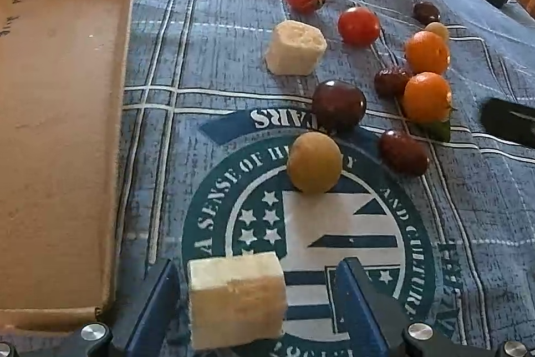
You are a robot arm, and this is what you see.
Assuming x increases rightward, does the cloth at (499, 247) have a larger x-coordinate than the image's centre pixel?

yes

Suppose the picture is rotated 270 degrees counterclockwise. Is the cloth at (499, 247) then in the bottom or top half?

bottom

